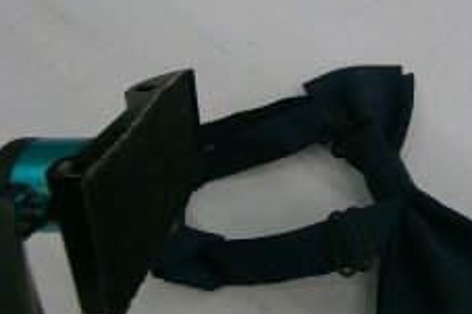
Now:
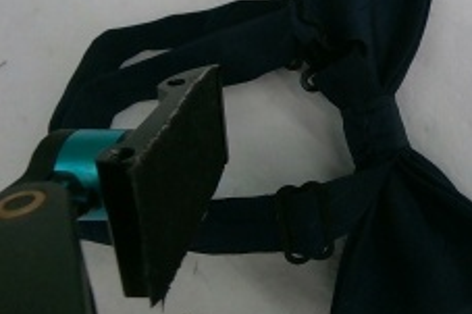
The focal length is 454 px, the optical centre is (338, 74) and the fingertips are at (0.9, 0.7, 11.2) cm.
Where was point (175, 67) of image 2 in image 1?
[240, 148]
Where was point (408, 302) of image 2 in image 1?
[434, 303]
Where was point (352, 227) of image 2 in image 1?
[384, 246]
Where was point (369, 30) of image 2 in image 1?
[374, 112]
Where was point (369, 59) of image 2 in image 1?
[377, 129]
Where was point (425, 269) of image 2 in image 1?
[442, 272]
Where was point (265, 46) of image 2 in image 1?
[304, 127]
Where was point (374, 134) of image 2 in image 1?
[389, 178]
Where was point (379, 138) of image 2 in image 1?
[393, 181]
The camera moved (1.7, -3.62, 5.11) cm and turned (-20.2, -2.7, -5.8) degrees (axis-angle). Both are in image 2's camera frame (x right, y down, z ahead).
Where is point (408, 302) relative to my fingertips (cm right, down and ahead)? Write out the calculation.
Match in image 1: (434, 303)
Lens distortion: small
Corrected for the turn = (434, 303) rotated by (20.2, 2.7, 5.8) degrees = (432, 136)
Disparity in y = 136 - 302 = -166 px
Pixels from centre = 136 - 74 = 62 px
Depth = (focal length * move down - pixels from centre * move ahead) / disparity = (454 * (-3.62) - 62 * 5.11) / (-166) = (-1643.48 - 316.82) / (-166) = -1960.3 / (-166) = 11.8 cm
Right of the camera = (x - centre x) * depth / focal length = (408 - 338) * 11.8 / 454 = 1.8 cm
Down from the camera = (y - centre y) * depth / focal length = (302 - 74) * 11.8 / 454 = 5.9 cm
From the fingertips = (right, down, depth) - fingertips = (1.8, 5.9, 11.8) - (0.9, 0.7, 11.2) = (0.9, 5.2, 0.6) cm
If I closed now, would that point be between the fingertips? no
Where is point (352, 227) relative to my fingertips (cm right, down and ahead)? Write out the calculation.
Match in image 1: (384, 246)
Lens distortion: small
Corrected for the turn = (384, 246) rotated by (20.2, 2.7, 5.8) degrees = (393, 83)
Disparity in y = 83 - 227 = -144 px
Pixels from centre = 83 - 74 = 9 px
Depth = (focal length * move down - pixels from centre * move ahead) / disparity = (454 * (-3.62) - 9 * 5.11) / (-144) = (-1643.48 - 45.99) / (-144) = -1689.47 / (-144) = 11.7 cm
Right of the camera = (x - centre x) * depth / focal length = (352 - 338) * 11.7 / 454 = 0.4 cm
Down from the camera = (y - centre y) * depth / focal length = (227 - 74) * 11.7 / 454 = 3.9 cm
From the fingertips = (right, down, depth) - fingertips = (0.4, 3.9, 11.7) - (0.9, 0.7, 11.2) = (-0.5, 3.2, 0.5) cm
If I closed now, would that point be between the fingertips? no
